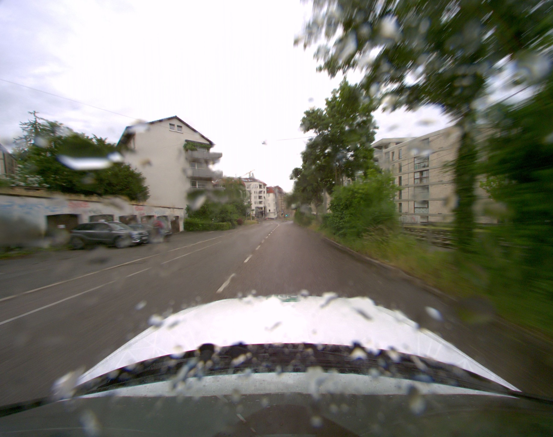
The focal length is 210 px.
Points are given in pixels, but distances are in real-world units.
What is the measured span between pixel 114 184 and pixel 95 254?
15727 millimetres

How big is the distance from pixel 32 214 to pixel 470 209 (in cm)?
1892

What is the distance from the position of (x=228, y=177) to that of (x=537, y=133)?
68622mm

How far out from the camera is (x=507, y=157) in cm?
271

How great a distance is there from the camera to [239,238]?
57.6ft

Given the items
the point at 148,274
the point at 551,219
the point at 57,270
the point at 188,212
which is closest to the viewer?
the point at 551,219

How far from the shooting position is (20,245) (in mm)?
10583

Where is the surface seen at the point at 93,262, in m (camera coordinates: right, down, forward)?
(-7.51, 1.79, 8.33)

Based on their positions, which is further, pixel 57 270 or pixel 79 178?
pixel 79 178

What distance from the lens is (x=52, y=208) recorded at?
12.2 metres

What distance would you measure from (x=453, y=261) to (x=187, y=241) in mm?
15878

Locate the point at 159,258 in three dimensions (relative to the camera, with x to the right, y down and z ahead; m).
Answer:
(-5.30, 1.79, 9.11)

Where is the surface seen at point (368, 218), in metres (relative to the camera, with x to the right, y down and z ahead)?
(3.19, 0.04, 7.51)

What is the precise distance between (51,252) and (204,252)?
8581 millimetres

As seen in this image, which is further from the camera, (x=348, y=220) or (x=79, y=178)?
(x=79, y=178)

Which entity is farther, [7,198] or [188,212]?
[188,212]

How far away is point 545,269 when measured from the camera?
2.97 meters

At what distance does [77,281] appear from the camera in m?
5.82

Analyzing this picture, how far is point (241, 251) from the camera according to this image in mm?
9792

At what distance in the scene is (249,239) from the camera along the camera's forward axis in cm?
1551

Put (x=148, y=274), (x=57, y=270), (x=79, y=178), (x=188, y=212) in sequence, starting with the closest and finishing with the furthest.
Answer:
(x=148, y=274) → (x=57, y=270) → (x=79, y=178) → (x=188, y=212)

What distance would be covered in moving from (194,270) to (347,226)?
25.6 feet

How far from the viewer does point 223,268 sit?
6.47m
